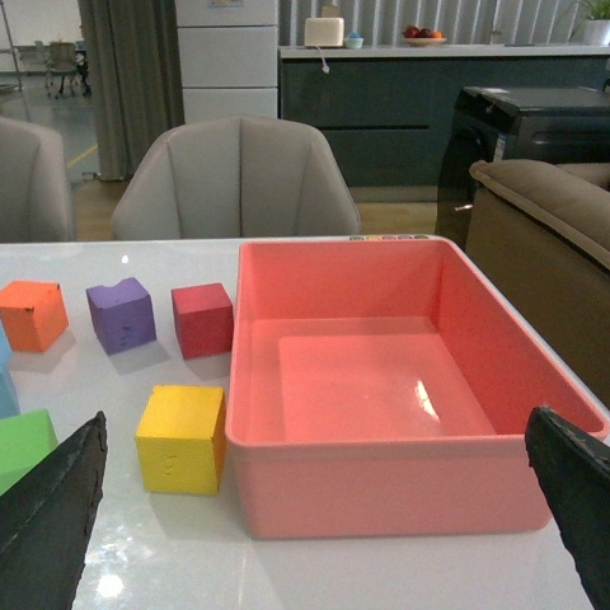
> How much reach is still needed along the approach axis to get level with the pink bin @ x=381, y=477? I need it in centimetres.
Roughly 15.8 centimetres
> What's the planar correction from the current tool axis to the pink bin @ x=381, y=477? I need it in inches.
Right by 3.0 inches / down by 7.6 inches
